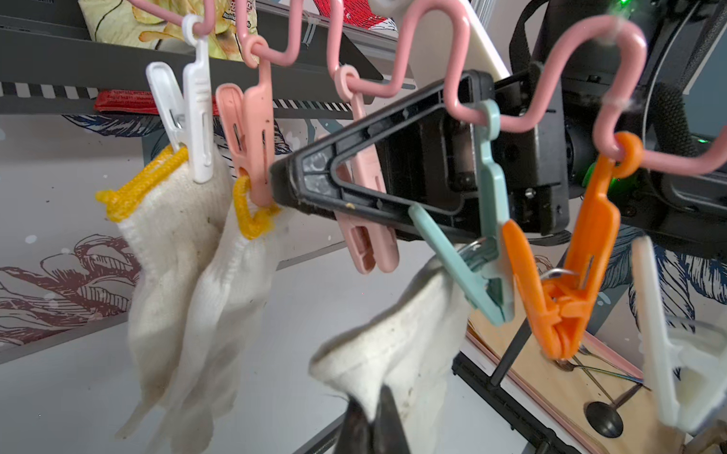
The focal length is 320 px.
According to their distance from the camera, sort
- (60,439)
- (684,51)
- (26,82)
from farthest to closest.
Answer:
(60,439), (26,82), (684,51)

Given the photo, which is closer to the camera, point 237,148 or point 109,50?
point 237,148

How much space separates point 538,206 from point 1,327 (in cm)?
62.2

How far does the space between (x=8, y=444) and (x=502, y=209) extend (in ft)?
1.692

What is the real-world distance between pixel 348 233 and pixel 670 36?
174mm

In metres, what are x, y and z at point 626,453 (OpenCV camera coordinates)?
(0.392, 0.316, 0.484)

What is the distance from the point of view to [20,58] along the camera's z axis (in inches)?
8.26

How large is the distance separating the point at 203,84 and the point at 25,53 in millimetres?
172

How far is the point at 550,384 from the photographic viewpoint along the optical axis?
55.9 cm

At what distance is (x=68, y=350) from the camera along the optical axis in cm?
42.7

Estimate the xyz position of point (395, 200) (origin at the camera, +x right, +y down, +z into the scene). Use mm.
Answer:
(12, -9, 115)

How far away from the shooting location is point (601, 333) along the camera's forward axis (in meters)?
0.686

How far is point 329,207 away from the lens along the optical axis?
4.39 inches

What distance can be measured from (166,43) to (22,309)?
1.339 ft

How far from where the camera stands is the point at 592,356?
2.116 ft

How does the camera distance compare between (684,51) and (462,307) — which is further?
(684,51)

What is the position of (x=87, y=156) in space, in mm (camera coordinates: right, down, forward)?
(-350, -84, 408)

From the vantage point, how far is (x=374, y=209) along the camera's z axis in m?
0.116

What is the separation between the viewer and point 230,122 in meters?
0.148

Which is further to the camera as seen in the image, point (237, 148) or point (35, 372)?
point (35, 372)

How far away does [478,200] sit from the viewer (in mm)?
126

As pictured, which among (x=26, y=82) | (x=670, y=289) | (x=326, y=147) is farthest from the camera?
(x=670, y=289)

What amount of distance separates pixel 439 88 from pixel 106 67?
0.259 m
